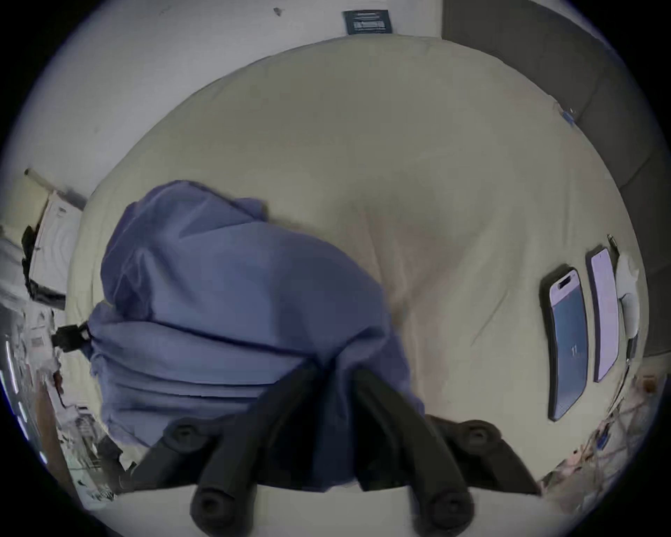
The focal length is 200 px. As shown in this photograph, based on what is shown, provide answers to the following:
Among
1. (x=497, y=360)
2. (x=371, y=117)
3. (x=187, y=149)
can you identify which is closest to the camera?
(x=497, y=360)

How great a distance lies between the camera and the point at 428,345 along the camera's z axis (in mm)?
122

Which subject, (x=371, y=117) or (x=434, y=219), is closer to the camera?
(x=434, y=219)

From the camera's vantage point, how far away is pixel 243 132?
0.21 meters

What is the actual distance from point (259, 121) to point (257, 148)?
6.9cm

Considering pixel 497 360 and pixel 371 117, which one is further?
pixel 371 117

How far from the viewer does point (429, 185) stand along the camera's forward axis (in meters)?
0.15

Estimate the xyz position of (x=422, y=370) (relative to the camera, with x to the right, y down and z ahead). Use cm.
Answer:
(6.1, 7.1, 11.9)

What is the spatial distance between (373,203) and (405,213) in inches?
1.07

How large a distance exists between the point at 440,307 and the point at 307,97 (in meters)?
0.31

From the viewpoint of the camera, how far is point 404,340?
0.414ft

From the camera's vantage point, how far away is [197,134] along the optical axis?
0.25 metres

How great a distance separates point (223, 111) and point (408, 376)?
0.47m

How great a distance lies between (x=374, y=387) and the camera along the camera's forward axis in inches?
2.77

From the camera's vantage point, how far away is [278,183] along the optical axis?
0.17 meters

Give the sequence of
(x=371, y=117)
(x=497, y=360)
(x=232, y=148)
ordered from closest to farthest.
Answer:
(x=497, y=360) < (x=371, y=117) < (x=232, y=148)

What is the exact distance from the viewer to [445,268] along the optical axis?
133 millimetres

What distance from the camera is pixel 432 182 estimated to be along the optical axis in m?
0.15

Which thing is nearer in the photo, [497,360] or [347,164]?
[497,360]

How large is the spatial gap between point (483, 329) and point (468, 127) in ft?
0.72

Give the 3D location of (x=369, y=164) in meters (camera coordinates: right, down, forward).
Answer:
(0.031, -0.095, 0.164)

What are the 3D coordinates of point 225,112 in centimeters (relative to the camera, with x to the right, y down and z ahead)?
(-20.2, -28.9, 25.3)
